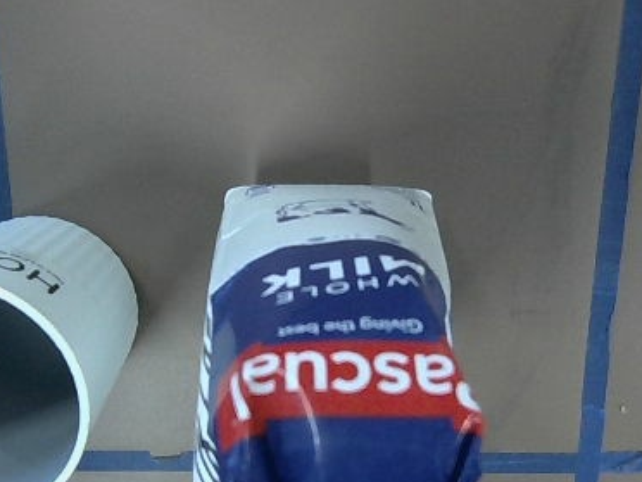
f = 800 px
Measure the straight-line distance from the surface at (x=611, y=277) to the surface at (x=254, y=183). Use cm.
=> 14.8
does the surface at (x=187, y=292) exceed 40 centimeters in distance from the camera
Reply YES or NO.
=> NO
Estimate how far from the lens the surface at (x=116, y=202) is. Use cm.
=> 31.6
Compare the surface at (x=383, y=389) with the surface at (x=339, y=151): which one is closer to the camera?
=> surface at (x=383, y=389)
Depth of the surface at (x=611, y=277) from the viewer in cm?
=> 32.4
